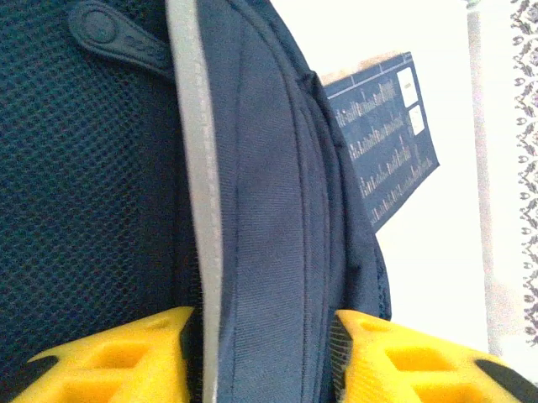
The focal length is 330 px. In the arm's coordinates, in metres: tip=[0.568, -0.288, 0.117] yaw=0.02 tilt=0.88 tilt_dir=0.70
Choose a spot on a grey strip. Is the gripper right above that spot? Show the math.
Grey strip: at (198, 96)
Where the gripper would land: (137, 281)
Offset right in the image ≈ -0.024 m (measured in the arm's xy plane; from this camera angle, the point appears right of the landing spot)
Offset up in the image ≈ 0.059 m
Image right, in the arm's axes = (cos(yaw), sin(yaw)) = (cos(0.02), sin(0.02)) = (1.000, 0.020)
Image up, in the arm's axes = (-sin(yaw), cos(yaw)) = (-0.020, 1.000)
Move = offset right × image right + offset up × image up = -0.024 × (1.000, 0.020) + 0.059 × (-0.020, 1.000) = (-0.025, 0.059) m
Target = tip + move = (0.568, -0.288) + (-0.025, 0.059) = (0.543, -0.229) m
Length of the move = √((-0.025)² + 0.059²) = 0.064 m
Lined up (within 0.02 m)? 0.064 ≥ 0.02, so no
